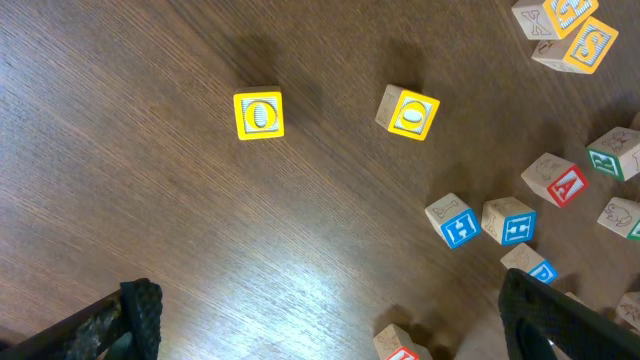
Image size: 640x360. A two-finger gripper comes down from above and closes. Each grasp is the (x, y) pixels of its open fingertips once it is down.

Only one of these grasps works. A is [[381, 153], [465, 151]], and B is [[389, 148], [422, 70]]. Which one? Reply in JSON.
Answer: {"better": "B", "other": "misses"}

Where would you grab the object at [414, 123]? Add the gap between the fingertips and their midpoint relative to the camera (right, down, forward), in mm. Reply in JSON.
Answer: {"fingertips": [[386, 155], [424, 60]], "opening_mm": 75, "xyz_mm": [64, -54, 248]}

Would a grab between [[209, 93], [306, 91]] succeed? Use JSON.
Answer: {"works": true}

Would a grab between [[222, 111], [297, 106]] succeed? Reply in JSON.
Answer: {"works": true}

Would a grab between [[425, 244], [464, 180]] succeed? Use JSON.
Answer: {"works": true}

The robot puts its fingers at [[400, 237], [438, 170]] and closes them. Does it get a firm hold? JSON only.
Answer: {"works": false, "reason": "slips"}

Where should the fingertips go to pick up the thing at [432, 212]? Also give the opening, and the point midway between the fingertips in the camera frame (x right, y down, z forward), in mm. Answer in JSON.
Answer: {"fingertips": [[421, 231], [472, 199]], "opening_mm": 54, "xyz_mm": [114, 32, 294]}

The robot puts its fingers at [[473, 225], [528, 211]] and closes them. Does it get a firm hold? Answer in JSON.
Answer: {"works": true}

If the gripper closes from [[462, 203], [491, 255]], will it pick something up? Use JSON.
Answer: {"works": false, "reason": "slips"}

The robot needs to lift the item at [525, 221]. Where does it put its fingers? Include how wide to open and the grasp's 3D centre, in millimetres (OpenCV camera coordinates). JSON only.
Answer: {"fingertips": [[495, 245], [505, 183]], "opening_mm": 68, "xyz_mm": [168, 33, 303]}

